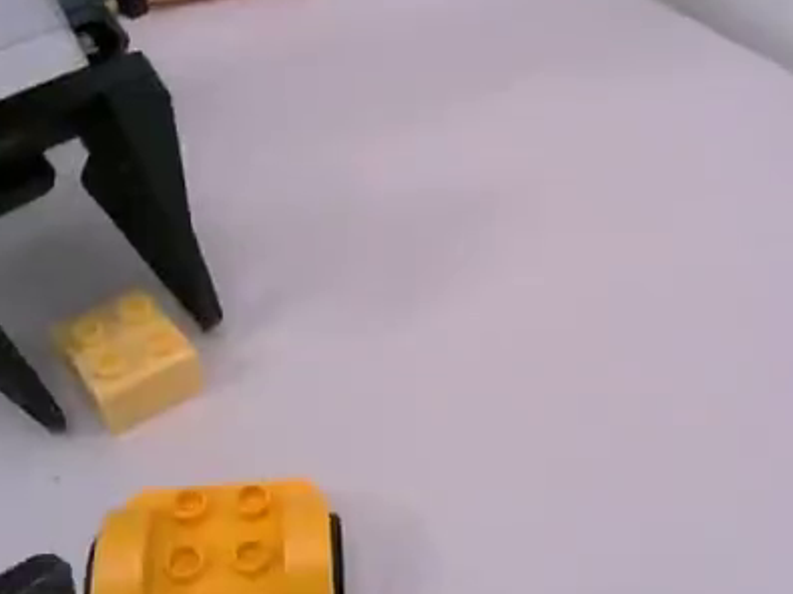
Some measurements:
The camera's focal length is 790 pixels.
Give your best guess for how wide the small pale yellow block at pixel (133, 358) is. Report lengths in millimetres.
32 mm
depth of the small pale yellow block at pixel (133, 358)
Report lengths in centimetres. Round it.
24 cm
